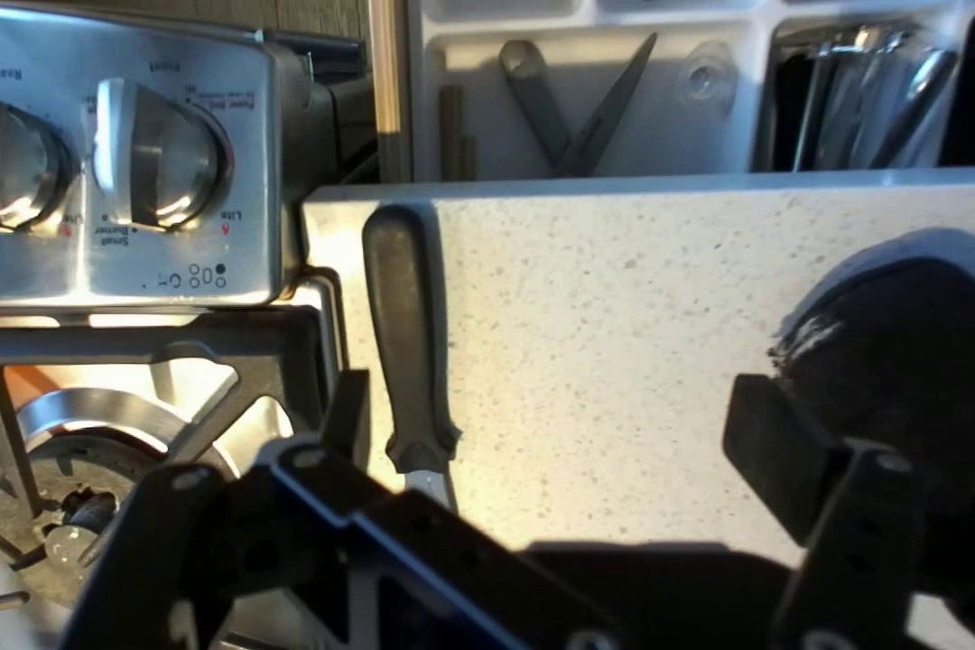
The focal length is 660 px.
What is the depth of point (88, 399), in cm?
37.5
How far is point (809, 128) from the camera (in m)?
0.385
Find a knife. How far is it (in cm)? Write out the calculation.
Position in the image: (421, 445)
Opposite edges: (381, 362), (439, 355)
Size in the image = √((439 - 381)² + (362 - 355)²) = 58 px
True size ≈ 2.7 cm
Distance = focal length · true size / size in the image = 660 · 2.7 / 58 = 30.7 cm
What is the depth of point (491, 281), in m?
0.300
